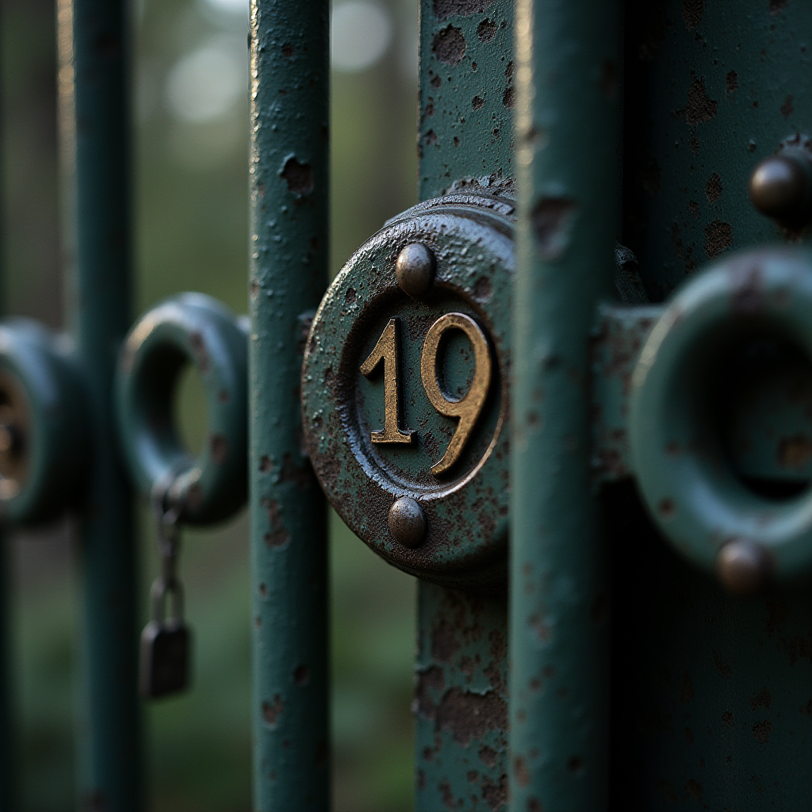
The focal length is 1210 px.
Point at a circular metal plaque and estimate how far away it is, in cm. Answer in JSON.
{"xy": [419, 390], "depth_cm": 26.5}
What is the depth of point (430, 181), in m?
0.29
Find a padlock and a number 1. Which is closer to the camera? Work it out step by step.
Padlock: at (164, 645), depth ≈ 37.5 cm
Number 1: at (390, 383), depth ≈ 26.7 cm
Compare the depths: 26.7 < 37.5
Closer: number 1
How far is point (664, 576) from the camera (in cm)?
26.3
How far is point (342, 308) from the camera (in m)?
0.27
